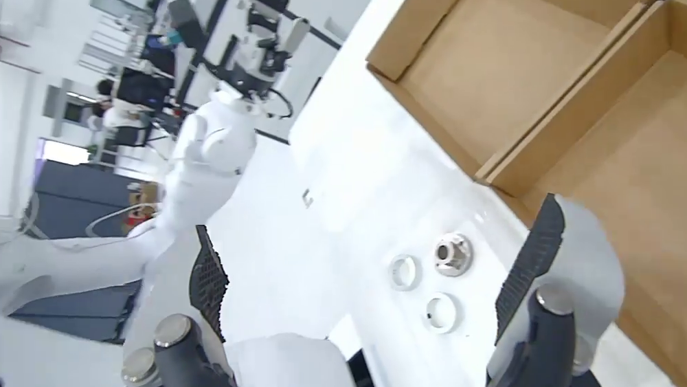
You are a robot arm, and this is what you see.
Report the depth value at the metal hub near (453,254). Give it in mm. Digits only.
397
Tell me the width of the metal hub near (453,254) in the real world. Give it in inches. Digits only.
1.9
